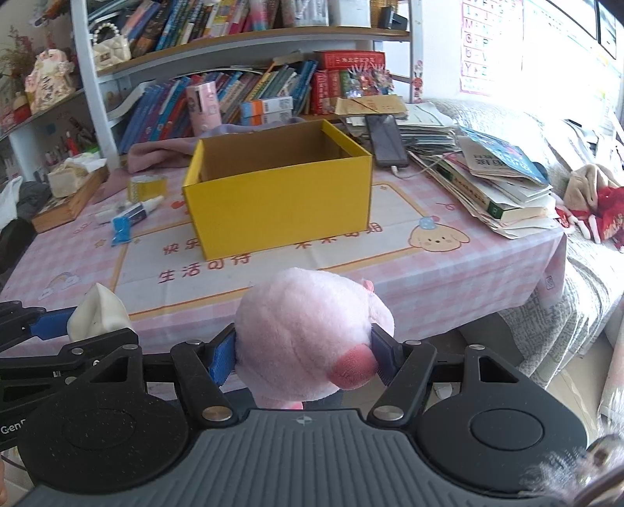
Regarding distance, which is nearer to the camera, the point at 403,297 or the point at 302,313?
the point at 302,313

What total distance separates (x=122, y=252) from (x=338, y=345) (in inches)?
18.06

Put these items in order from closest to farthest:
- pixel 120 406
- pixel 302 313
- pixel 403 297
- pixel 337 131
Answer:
pixel 120 406, pixel 302 313, pixel 403 297, pixel 337 131

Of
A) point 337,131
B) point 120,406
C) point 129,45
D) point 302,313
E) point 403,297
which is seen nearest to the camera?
point 120,406

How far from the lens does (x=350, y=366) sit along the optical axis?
0.10 m

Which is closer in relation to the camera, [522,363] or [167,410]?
[167,410]

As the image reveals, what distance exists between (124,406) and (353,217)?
0.38 metres

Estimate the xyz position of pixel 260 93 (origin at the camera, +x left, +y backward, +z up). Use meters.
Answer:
(0.121, -0.755, 0.490)

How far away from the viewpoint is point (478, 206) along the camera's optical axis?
0.44m

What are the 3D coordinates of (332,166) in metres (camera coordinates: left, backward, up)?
(-0.038, -0.345, 0.115)

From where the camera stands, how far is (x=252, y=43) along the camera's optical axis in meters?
0.69

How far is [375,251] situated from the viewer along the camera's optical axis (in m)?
0.39

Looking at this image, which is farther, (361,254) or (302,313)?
(361,254)

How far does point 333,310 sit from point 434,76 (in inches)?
52.73

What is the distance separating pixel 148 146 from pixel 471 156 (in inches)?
29.71

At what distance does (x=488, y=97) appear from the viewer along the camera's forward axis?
1.08 meters

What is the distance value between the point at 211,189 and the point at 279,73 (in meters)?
0.62

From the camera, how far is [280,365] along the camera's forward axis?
109 millimetres

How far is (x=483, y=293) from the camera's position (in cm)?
42.1

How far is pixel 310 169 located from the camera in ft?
1.12

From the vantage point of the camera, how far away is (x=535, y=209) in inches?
16.24

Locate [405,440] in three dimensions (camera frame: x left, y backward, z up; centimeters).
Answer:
(-2.1, -4.7, -3.6)
